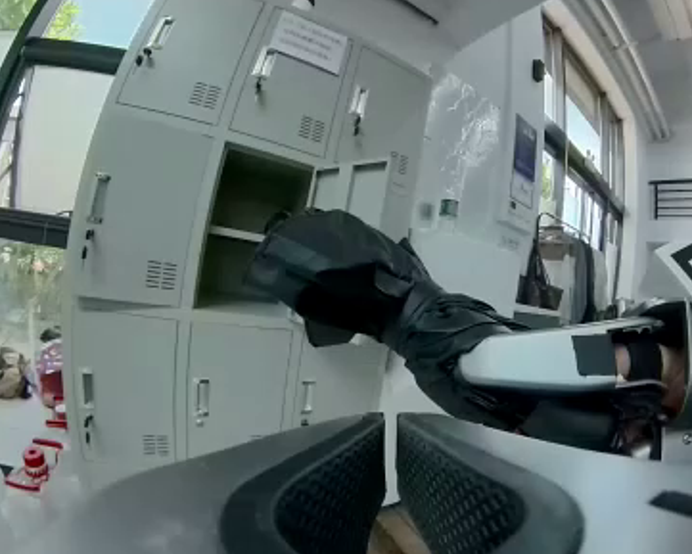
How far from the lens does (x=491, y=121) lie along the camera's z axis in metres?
1.091

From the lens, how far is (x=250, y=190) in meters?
1.070

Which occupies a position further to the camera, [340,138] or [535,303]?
[535,303]

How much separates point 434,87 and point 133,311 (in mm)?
1173

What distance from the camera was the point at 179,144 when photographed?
0.611m

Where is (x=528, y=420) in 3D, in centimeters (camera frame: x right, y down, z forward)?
(9.7, 8.0, 12.9)

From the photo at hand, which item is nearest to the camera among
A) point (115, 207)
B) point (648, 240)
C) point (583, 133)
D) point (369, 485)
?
point (369, 485)

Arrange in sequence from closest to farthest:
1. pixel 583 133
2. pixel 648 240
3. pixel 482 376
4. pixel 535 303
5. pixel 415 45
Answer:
pixel 482 376 < pixel 415 45 < pixel 535 303 < pixel 583 133 < pixel 648 240

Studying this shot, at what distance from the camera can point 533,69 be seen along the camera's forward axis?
6.162 ft

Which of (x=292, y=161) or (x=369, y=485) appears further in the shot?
(x=292, y=161)

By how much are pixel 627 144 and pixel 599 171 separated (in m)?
1.954

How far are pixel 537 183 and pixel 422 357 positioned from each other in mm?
2452

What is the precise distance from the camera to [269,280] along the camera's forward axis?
6.04 inches

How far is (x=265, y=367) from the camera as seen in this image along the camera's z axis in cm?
75.4

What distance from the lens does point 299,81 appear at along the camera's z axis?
0.717 metres

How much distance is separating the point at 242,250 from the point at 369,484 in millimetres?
1087

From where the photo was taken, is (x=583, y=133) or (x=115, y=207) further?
(x=583, y=133)

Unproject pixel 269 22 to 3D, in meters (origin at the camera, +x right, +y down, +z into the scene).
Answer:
(-0.236, -0.715, 0.655)

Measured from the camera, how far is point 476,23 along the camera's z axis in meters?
1.308

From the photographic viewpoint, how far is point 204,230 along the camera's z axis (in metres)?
0.668

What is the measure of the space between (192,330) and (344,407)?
496 millimetres

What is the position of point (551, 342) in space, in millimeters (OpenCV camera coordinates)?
(98, 32, 117)

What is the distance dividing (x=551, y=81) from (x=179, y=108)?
3923 millimetres
